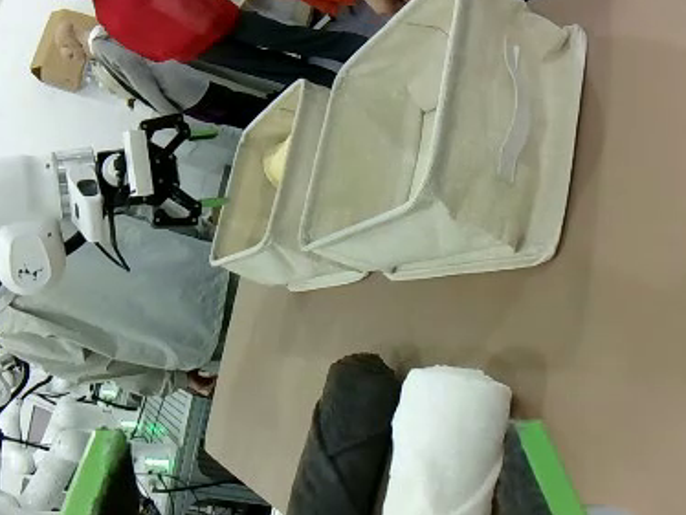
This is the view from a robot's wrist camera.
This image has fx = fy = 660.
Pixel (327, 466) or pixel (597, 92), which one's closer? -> pixel (597, 92)
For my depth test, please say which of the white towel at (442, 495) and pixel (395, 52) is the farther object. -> pixel (395, 52)
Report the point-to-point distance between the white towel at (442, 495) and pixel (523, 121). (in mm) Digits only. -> 290
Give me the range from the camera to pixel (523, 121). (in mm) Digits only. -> 505
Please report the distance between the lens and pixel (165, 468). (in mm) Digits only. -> 2069
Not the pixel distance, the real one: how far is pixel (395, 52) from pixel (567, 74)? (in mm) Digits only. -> 211
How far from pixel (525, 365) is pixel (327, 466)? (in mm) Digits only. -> 226
